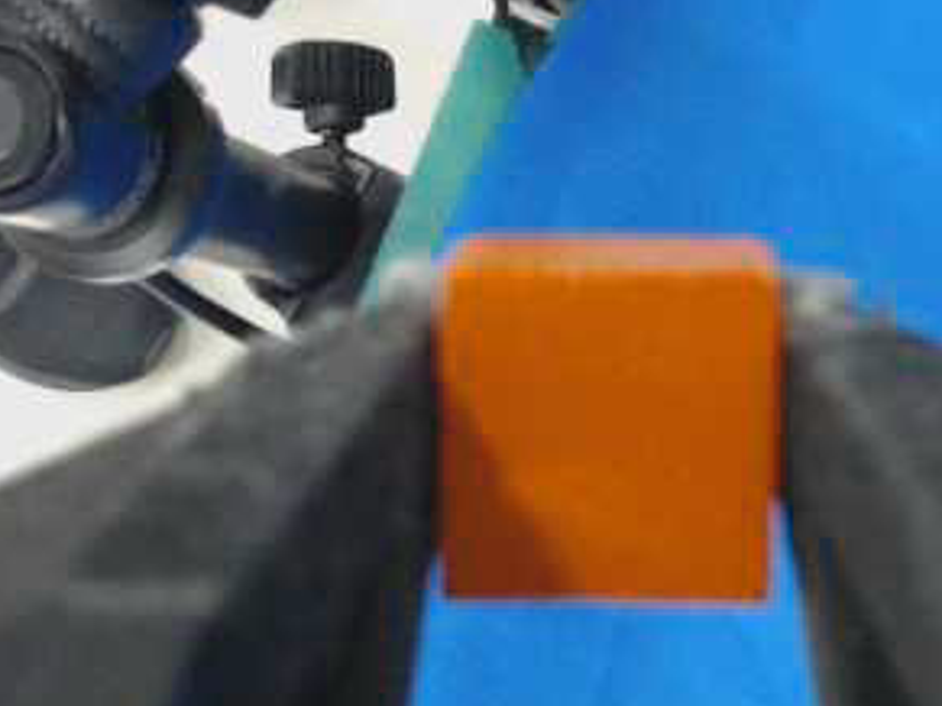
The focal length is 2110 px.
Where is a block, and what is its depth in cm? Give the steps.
Location: (610, 416)
Edge pixels: (611, 238), (611, 600)
Apparent span = 600 - 238 = 362 px
True span: about 2.5 cm
Depth = focal length * true span / apparent span = 2110 * 2.5 / 362 = 14.6 cm
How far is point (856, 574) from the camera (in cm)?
12.3
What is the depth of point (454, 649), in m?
0.424
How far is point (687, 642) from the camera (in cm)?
42.2
